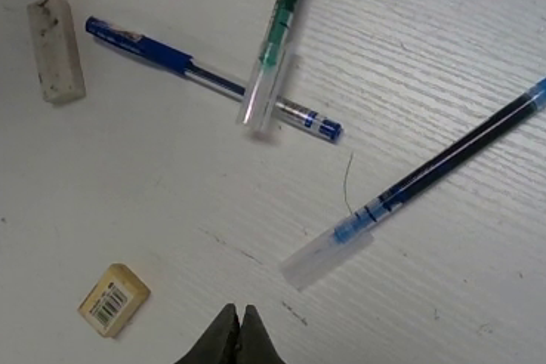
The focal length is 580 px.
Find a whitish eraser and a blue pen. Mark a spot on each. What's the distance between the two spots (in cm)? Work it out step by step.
Whitish eraser: pixel (51, 15), depth: about 30.5 cm
Blue pen: pixel (333, 244), depth: about 27.1 cm
Difference in the image plane: about 19.0 cm
Depth difference = 30.5 - 27.1 = 3.4 cm
Total distance = sqrt(difference in the image plane^2 + depth difference^2) = sqrt(19.0^2 + 3.4^2) = 19.3 cm
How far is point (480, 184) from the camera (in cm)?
25.0
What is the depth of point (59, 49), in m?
0.304
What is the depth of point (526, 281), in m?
0.245
